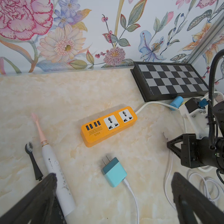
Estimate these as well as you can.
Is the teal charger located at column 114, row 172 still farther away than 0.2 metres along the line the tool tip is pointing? no
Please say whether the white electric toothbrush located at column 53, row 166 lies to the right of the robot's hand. no
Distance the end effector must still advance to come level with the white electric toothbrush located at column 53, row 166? about 116 millimetres
